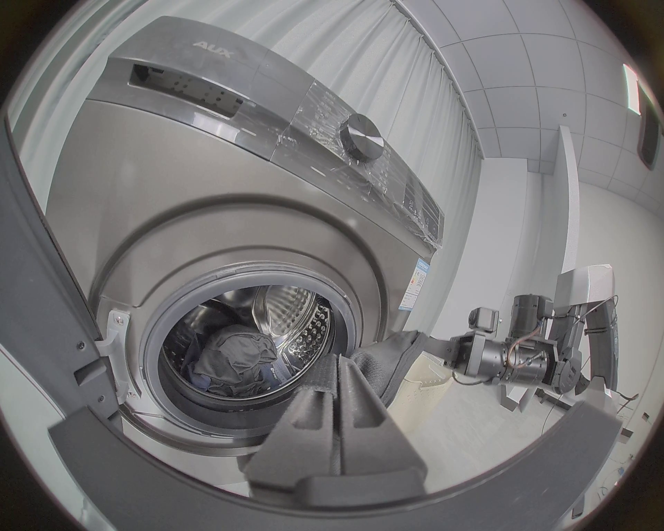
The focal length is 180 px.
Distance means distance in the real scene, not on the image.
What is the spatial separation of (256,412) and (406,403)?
1.837 feet

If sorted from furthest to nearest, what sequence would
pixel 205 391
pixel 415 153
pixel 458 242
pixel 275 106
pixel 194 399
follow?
pixel 458 242 → pixel 415 153 → pixel 205 391 → pixel 194 399 → pixel 275 106

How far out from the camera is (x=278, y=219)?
178 millimetres

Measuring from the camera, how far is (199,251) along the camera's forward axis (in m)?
0.145

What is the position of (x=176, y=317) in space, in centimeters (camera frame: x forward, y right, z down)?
(13.8, -15.2, 5.2)

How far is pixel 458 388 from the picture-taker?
3.698 ft

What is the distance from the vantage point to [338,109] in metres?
0.167

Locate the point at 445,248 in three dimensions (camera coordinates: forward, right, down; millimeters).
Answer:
(1717, 1214, -167)

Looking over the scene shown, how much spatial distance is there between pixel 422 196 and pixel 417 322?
185.7 cm

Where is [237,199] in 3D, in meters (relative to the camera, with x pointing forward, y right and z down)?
(0.148, -0.086, -0.059)

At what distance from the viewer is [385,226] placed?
0.827 ft

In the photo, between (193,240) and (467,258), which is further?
(467,258)

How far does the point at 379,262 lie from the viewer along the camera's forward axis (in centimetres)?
27.0

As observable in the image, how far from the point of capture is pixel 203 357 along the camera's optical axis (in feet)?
1.022

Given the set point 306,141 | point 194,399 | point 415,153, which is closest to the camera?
point 306,141

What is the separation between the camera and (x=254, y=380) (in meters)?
0.350

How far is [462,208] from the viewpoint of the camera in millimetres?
1789

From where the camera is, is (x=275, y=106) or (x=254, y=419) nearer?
(x=275, y=106)

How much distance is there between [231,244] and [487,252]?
272.6 centimetres

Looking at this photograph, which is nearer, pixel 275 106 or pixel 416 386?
pixel 275 106

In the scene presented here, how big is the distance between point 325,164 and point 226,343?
0.415 metres

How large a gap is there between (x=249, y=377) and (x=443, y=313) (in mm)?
2476

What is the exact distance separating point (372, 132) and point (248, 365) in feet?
1.556
